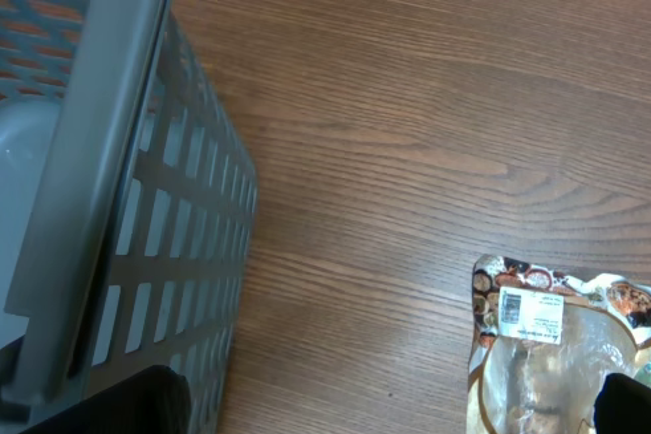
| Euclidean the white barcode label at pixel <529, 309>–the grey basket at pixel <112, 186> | 30 cm |
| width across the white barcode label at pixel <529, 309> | 5 cm |
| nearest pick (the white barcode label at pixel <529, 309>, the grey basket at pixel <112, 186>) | the grey basket |
